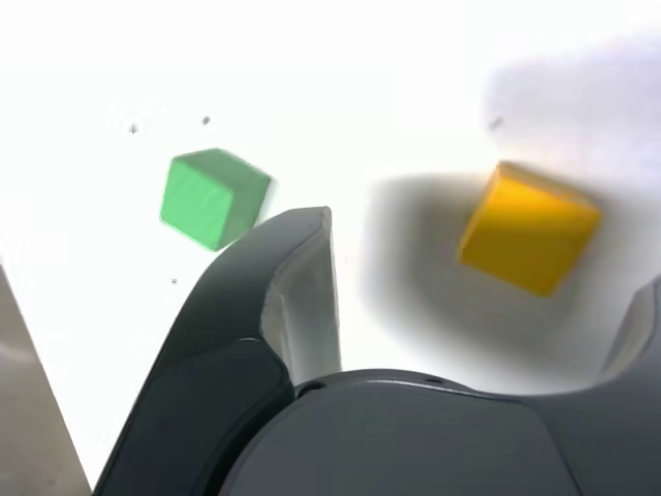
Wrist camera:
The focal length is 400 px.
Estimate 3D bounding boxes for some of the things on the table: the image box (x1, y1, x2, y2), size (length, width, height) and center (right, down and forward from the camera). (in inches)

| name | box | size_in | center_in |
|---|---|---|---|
| yellow cube | [459, 163, 600, 297] | [1.7, 1.6, 1.5] | [3.3, -0.5, 7.0] |
| green cube | [160, 149, 271, 251] | [1.7, 1.6, 1.6] | [-2.4, -1.2, 9.0] |

